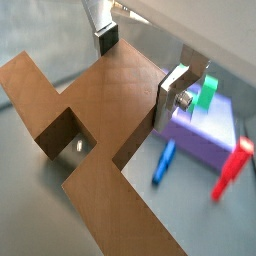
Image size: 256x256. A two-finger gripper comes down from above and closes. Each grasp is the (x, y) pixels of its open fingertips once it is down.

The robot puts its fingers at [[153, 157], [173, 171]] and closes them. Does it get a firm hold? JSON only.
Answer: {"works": true}

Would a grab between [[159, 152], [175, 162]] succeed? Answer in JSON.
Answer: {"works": true}

